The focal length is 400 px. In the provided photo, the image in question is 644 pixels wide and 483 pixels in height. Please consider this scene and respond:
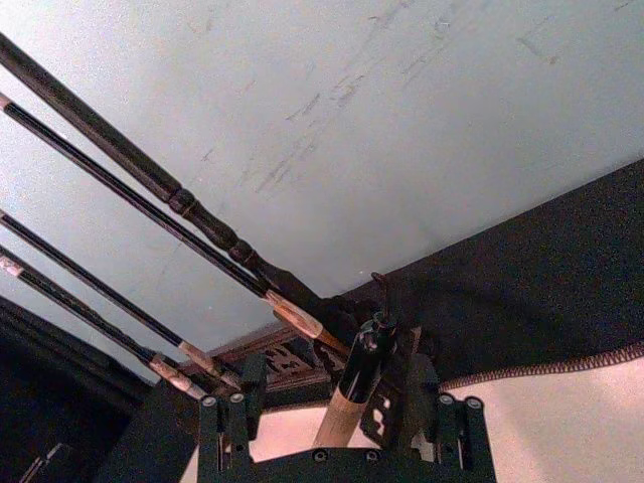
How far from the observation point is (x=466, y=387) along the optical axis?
245 millimetres

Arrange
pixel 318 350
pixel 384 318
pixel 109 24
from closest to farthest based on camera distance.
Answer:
pixel 384 318 < pixel 318 350 < pixel 109 24

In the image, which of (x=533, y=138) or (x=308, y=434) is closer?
(x=533, y=138)

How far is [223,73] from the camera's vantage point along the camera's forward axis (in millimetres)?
330

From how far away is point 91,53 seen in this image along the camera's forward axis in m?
0.36

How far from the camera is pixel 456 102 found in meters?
0.28

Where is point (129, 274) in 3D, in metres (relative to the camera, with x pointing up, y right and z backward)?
(-0.052, -0.308, -0.638)

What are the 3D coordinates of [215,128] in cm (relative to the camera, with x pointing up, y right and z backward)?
(10.7, -9.8, -37.3)

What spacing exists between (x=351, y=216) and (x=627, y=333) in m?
0.24

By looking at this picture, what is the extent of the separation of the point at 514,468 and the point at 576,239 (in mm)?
148

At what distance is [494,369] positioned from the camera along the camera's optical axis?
9.37 inches

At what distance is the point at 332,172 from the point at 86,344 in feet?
2.94

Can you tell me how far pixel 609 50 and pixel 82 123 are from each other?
0.30 metres

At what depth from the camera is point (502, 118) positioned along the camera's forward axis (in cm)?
28.2

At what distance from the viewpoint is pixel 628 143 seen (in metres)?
0.27

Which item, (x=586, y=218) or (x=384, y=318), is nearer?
(x=384, y=318)

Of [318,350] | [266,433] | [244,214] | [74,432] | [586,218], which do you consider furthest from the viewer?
[74,432]

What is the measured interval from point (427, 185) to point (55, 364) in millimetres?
989

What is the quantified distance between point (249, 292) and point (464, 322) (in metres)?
0.34

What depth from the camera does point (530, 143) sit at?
28.7 cm

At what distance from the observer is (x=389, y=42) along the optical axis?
27.2 cm

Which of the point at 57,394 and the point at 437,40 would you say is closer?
the point at 437,40

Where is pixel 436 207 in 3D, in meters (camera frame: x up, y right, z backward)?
(0.031, 0.104, -0.354)
